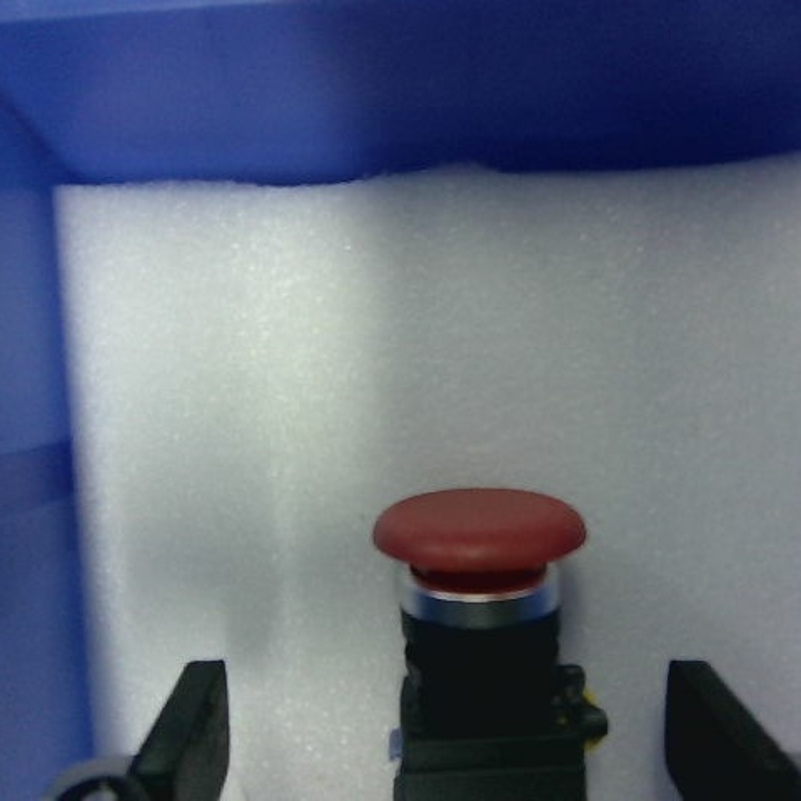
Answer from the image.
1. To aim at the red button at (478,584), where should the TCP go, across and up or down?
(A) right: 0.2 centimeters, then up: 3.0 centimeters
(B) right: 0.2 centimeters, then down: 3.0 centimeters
A
